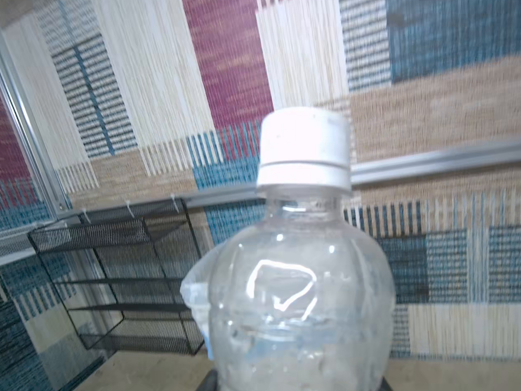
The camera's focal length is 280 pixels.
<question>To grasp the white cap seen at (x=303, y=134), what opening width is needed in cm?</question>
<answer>Width-wise, the white cap seen at (x=303, y=134) comes in at 2.7 centimeters.</answer>
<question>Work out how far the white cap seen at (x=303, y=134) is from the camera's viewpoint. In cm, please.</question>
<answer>The white cap seen at (x=303, y=134) sits 8.1 centimeters from the camera.</answer>
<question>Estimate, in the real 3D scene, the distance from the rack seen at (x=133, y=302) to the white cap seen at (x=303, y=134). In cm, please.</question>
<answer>The actual distance between the rack seen at (x=133, y=302) and the white cap seen at (x=303, y=134) is close to 85.5 centimeters.</answer>
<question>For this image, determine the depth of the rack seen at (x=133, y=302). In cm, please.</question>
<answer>Relative to the camera, the rack seen at (x=133, y=302) sits at a depth of 77.8 centimeters.</answer>
